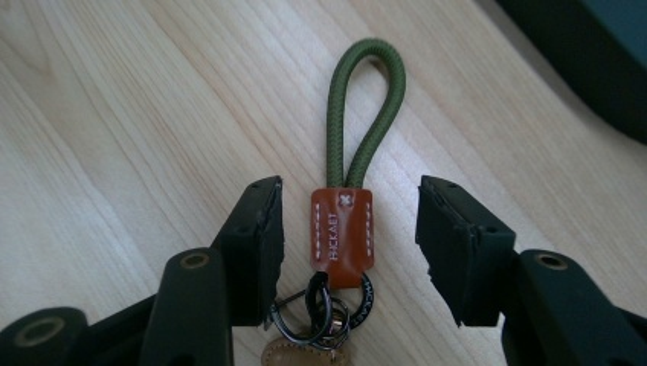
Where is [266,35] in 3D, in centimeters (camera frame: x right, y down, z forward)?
(-2.6, -6.7, 15.1)

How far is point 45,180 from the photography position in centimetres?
14.6

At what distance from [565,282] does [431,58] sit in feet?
0.376

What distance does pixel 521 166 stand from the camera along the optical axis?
0.465ft

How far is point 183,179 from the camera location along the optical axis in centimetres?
14.5

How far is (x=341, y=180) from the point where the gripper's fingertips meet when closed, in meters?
0.024

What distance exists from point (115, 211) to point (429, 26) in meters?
0.162

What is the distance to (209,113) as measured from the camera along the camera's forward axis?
148 millimetres

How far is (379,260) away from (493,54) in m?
0.105

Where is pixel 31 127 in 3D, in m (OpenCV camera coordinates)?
(-0.132, -0.025, 0.149)

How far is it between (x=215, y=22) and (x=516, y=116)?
0.142 m

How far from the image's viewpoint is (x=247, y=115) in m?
0.147

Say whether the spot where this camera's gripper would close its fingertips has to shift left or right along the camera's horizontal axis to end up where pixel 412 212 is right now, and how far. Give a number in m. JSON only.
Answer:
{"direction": "right", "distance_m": 0.029}

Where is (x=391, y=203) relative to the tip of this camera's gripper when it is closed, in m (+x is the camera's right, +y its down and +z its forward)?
(0.020, 0.002, 0.029)

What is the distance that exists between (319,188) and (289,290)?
4.5 centimetres

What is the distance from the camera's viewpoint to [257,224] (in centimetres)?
7.6

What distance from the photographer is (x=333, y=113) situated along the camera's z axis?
0.137m

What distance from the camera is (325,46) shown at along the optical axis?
0.150m

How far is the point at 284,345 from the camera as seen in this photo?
0.435 feet

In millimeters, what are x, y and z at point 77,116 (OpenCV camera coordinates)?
(-112, -30, 149)

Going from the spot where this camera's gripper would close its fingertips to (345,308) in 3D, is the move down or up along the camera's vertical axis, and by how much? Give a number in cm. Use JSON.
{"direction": "down", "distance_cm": 4.3}

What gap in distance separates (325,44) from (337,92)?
0.028 metres
